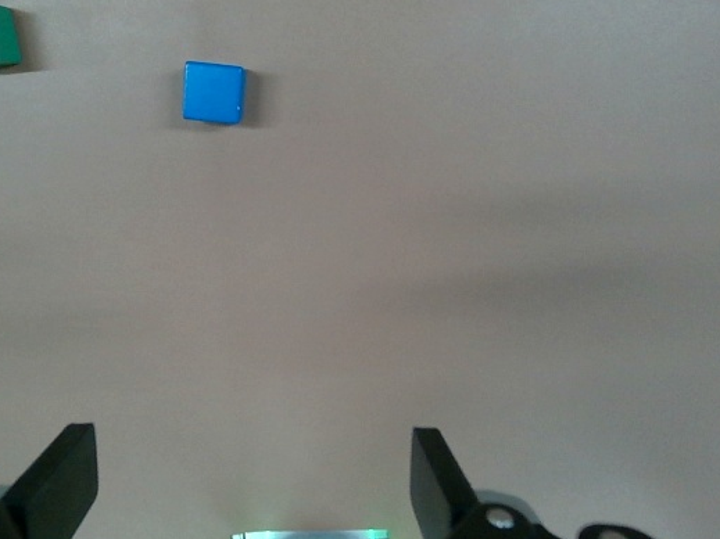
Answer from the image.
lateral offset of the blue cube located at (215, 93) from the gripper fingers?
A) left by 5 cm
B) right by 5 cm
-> A
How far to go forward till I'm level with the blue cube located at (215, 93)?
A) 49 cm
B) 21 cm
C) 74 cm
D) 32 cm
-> D
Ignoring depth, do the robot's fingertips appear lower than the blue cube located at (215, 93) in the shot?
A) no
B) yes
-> B
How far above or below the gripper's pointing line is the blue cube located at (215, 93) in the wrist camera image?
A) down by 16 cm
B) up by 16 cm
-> B
